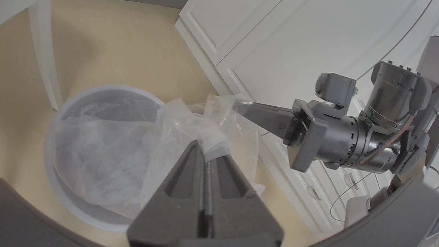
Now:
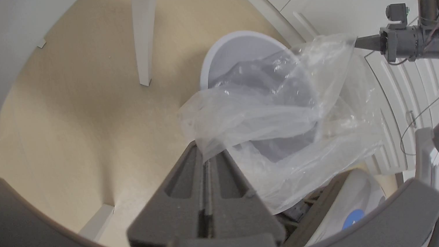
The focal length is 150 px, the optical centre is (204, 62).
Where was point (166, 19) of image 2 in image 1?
[96, 55]
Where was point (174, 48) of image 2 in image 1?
[93, 85]
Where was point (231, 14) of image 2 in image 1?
[165, 61]
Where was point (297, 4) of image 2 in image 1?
[231, 61]
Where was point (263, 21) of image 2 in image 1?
[198, 73]
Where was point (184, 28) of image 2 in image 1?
[110, 67]
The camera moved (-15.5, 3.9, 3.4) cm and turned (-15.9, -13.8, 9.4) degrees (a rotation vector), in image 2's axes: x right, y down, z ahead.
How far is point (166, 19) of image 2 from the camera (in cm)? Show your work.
In image 1: (96, 55)
Lens distortion: too large to triangulate
Depth ≈ 53.1 cm
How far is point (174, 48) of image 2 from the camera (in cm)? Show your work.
In image 1: (93, 85)
Lens distortion: too large to triangulate
Depth ≈ 48.0 cm
